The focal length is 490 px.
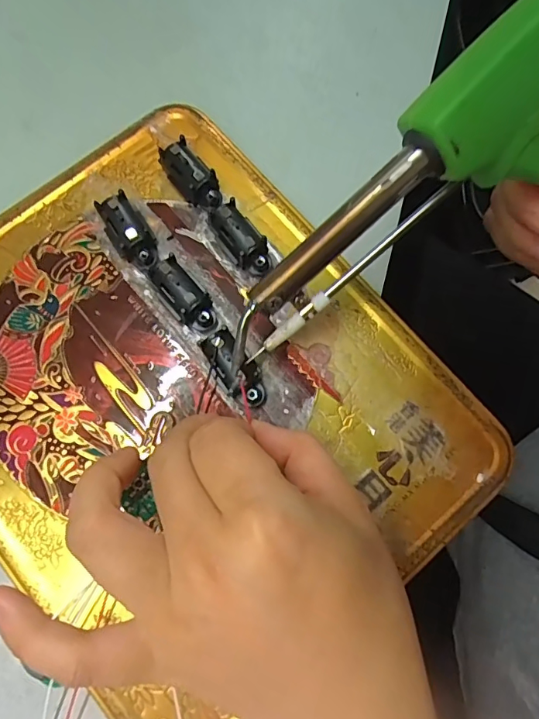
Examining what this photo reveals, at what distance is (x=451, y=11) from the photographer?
0.317 metres

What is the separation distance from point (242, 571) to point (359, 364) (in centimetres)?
11.3

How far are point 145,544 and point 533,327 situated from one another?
350 mm

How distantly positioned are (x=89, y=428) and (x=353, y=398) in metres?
0.113

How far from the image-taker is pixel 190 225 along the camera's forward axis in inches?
9.01

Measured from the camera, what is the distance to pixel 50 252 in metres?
0.223

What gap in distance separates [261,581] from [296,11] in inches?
12.02

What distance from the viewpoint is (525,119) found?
0.539ft

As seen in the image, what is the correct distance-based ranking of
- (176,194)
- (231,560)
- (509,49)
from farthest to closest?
1. (176,194)
2. (509,49)
3. (231,560)

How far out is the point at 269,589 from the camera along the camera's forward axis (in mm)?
126

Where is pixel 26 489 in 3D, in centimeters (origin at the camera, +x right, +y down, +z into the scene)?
(-9.9, 5.3, 19.9)

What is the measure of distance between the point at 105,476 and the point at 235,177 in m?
0.154

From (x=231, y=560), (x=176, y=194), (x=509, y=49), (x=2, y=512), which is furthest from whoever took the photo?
(x=176, y=194)

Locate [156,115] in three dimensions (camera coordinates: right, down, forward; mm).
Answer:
(-56, -122, 243)

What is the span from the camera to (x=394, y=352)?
21.7 centimetres

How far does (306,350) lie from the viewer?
0.215 m

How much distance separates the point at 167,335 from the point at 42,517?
90 millimetres

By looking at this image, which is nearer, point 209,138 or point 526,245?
point 526,245

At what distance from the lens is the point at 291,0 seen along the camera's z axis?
28.2 cm

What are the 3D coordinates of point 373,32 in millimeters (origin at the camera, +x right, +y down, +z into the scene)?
(59, -184, 275)

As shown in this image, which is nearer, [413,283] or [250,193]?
[250,193]

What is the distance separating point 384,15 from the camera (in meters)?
0.271
